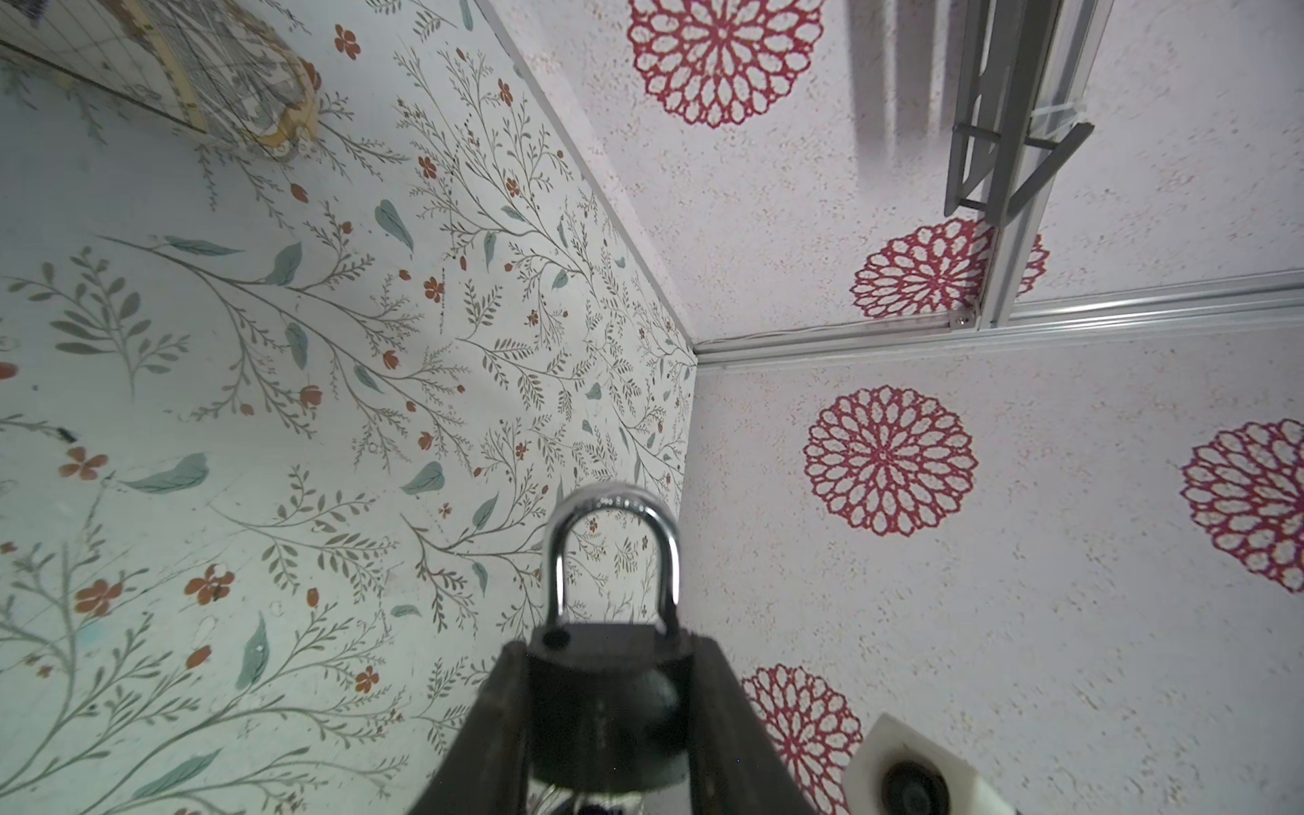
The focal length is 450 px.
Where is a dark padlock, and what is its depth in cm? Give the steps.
Pixel: (608, 672)
Endpoints: (532, 635), (690, 641)
Apparent size = sqrt((690 - 532)^2 + (641 - 635)^2) = 158 px
Actual size: about 3.0 cm
Distance from the camera = focal length * actual size / apparent size = 450 * 3.0 / 158 = 8.5 cm
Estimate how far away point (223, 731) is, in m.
0.213
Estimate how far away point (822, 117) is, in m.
0.459
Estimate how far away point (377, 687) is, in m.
0.279
